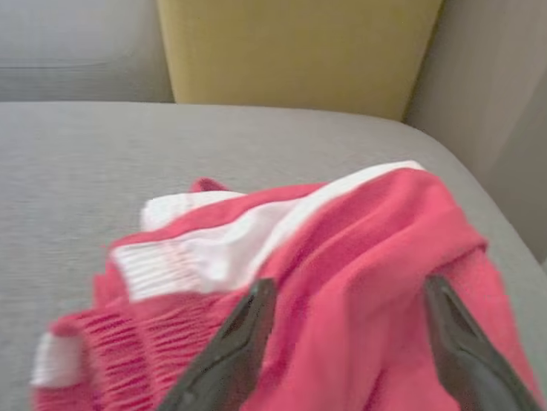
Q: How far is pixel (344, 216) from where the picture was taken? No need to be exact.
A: 0.13 m
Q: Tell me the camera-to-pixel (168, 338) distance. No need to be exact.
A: 0.11 m
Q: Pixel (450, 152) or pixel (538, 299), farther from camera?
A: pixel (450, 152)
